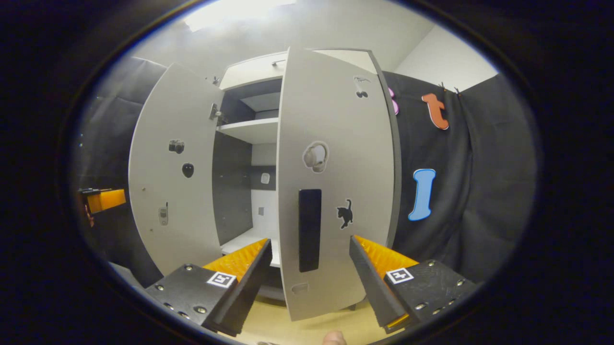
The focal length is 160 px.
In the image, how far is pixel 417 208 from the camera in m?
0.690

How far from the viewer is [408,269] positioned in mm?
65

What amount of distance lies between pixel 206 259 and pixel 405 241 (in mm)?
988

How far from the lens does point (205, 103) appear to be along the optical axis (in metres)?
0.319

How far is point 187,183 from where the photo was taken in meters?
0.292

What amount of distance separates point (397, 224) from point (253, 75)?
40.32 inches

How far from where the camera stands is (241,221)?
568 millimetres

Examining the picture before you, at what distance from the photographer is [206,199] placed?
1.191ft

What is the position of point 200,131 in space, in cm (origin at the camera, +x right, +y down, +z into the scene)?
(-29.1, -13.6, 32.7)

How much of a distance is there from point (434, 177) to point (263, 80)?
37.78 inches

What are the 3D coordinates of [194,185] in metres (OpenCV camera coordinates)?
(-0.292, 0.029, 0.316)

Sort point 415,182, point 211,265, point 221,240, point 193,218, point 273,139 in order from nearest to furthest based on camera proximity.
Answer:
1. point 211,265
2. point 193,218
3. point 221,240
4. point 273,139
5. point 415,182

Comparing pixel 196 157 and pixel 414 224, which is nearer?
pixel 196 157

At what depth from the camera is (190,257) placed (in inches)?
9.98

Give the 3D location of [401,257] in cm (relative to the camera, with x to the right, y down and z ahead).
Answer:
(7.4, 7.3, 8.9)

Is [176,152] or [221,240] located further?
[221,240]

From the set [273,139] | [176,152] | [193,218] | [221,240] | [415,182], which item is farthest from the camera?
[415,182]

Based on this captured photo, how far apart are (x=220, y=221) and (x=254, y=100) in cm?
52.6

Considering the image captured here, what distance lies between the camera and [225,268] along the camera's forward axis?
0.266 ft

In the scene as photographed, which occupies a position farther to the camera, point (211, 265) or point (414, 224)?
point (414, 224)

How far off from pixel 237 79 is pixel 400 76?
928mm

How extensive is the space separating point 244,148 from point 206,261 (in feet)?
1.655

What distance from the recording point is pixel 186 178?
291 millimetres
